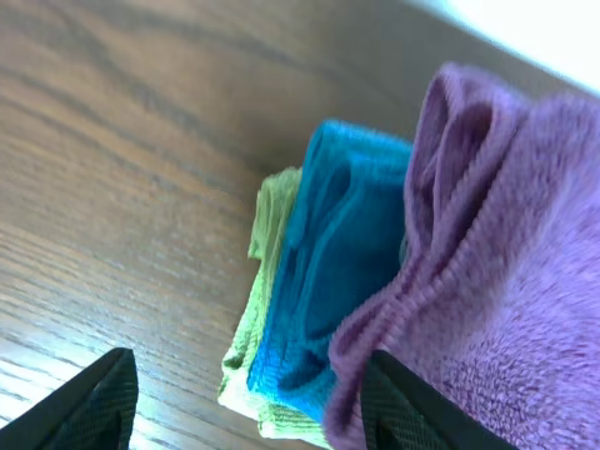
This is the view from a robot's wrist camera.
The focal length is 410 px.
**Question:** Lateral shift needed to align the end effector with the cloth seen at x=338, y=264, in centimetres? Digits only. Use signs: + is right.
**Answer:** 3.4

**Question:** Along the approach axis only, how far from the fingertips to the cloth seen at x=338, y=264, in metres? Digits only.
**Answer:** 0.054

